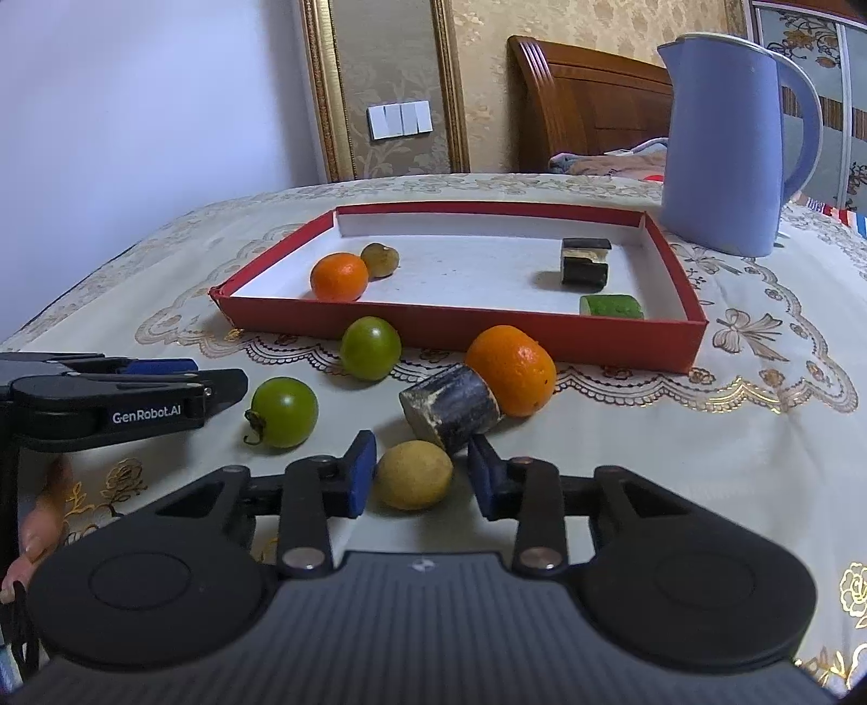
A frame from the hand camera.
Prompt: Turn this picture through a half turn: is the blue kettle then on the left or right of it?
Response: left

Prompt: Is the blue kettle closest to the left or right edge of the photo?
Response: right

